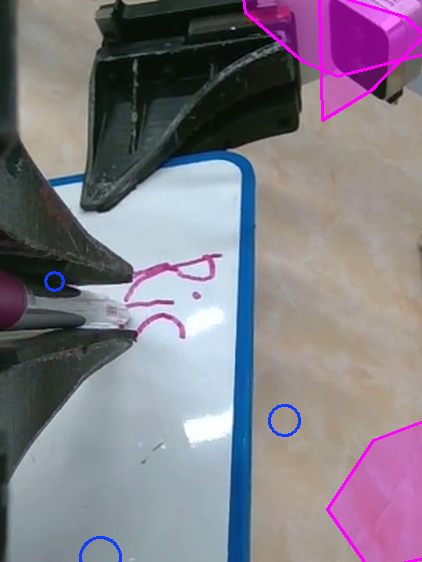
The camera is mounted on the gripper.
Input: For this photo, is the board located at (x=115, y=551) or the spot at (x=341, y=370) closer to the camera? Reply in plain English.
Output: Looks like the board located at (x=115, y=551).
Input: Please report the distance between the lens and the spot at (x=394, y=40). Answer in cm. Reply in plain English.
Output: It's roughly 25.7 cm from the lens.
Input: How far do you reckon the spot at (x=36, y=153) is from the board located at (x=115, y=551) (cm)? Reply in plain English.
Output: 32.5 cm or so.
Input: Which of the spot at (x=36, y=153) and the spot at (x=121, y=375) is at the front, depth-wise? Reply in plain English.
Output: The spot at (x=121, y=375).
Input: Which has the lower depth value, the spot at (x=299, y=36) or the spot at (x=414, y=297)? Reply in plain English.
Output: Should be the spot at (x=299, y=36).
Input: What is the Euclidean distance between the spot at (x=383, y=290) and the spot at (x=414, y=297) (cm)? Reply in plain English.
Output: Just about 3.1 cm.
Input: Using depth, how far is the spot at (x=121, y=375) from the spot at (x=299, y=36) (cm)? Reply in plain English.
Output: 19.6 cm or so.
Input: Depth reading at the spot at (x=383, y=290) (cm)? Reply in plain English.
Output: It's roughly 47.4 cm from the lens.
